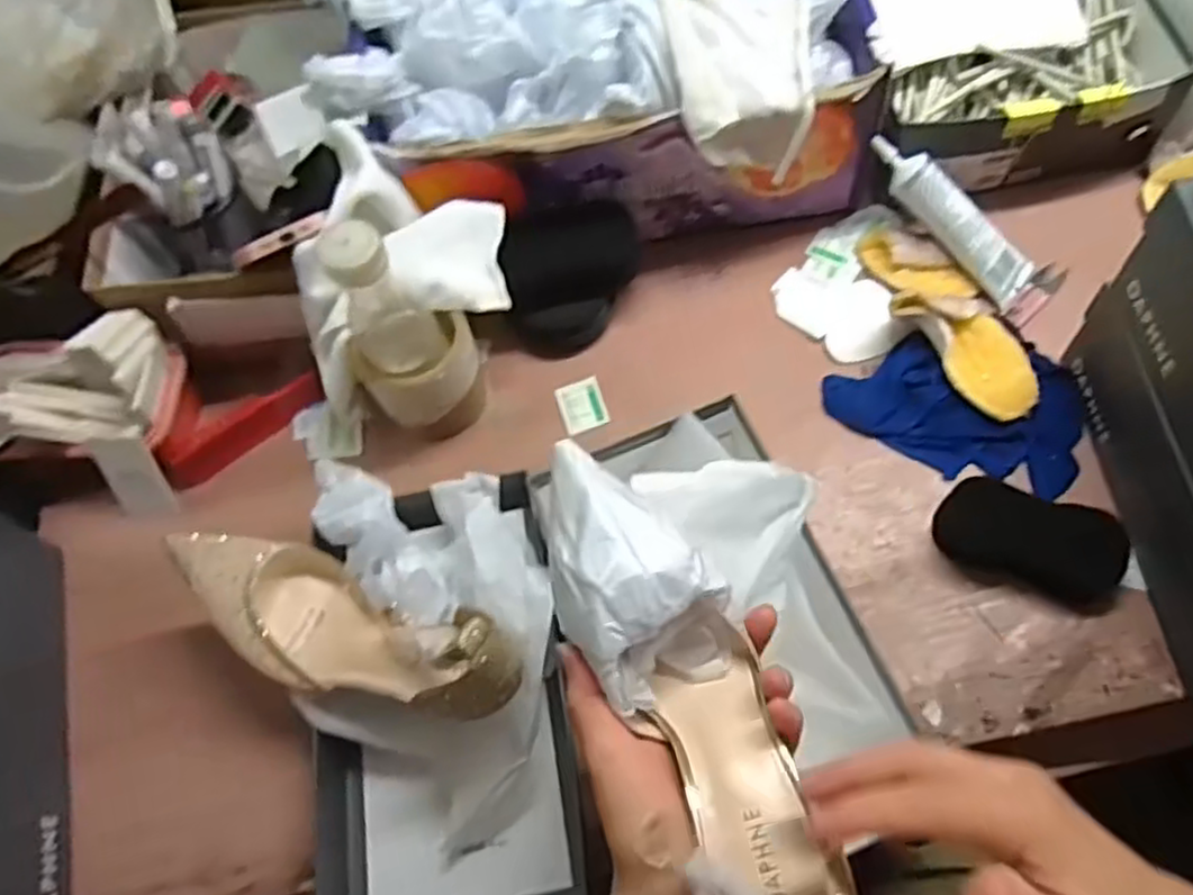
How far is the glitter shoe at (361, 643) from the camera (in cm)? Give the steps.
Edges: (169, 551), (520, 688)
Real size across the line of sight ~ 24.2 cm
Size in the image = sqrt((520 - 169)**2 + (688 - 551)**2) = 377 px
Focal length ~ 820 px
Distance from the camera = focal length * real size / size in the image = 820 * 24.2 / 377 = 52.6 cm
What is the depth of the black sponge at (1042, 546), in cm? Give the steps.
Edges: (934, 511), (1126, 572)
Real size across the line of sight ~ 14.6 cm
Size in the image = sqrt((1126 - 934)**2 + (572 - 511)**2) = 201 px
Distance from the camera = focal length * real size / size in the image = 820 * 14.6 / 201 = 59.6 cm
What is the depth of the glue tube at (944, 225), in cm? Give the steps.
Edges: (874, 137), (1025, 297)
Real size across the line of sight ~ 18.4 cm
Size in the image = sqrt((1025 - 874)**2 + (297 - 137)**2) = 220 px
Distance from the camera = focal length * real size / size in the image = 820 * 18.4 / 220 = 68.6 cm
